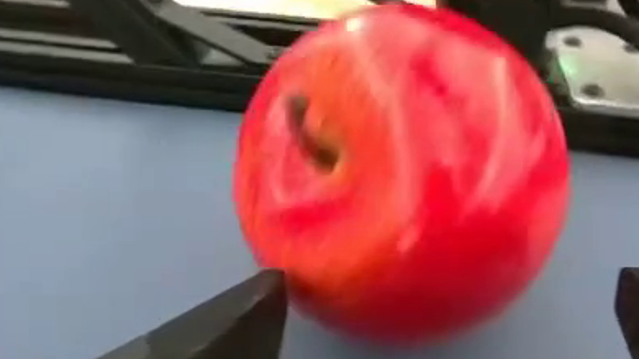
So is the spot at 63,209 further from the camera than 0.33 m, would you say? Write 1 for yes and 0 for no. 0
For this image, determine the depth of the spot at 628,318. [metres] 0.093 m or so.
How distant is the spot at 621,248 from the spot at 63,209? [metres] Approximately 0.179 m.
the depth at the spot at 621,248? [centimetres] Approximately 15.7 cm.
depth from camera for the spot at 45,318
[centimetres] The camera is 14.6 cm from the spot at 45,318.
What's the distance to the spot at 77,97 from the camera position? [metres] Roughly 0.242 m from the viewpoint.
